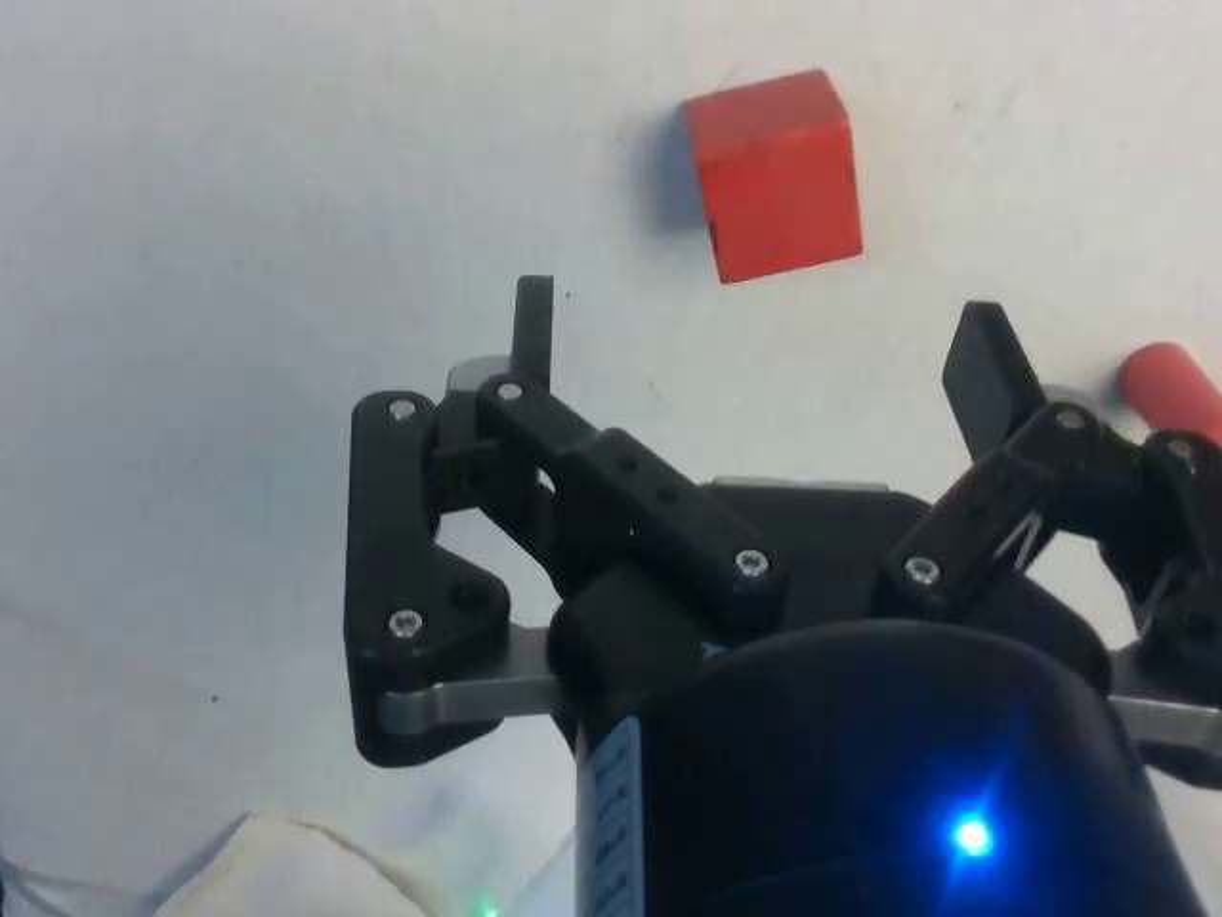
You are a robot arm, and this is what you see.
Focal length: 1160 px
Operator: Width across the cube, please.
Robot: roughly 1.9 inches
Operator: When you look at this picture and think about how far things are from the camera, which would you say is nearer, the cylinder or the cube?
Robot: the cube
